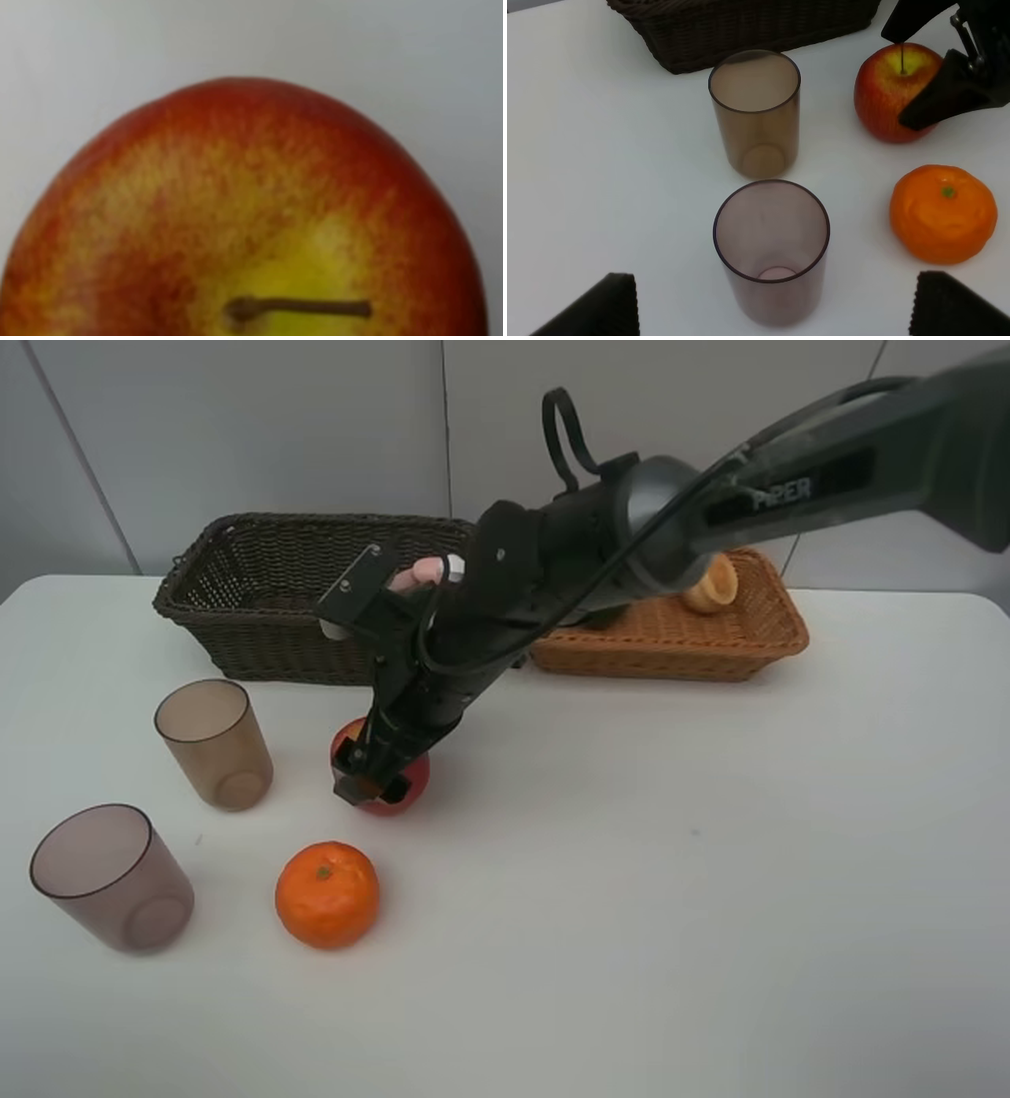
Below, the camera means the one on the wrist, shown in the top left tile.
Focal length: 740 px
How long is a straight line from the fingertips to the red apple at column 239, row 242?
Approx. 1.9 cm
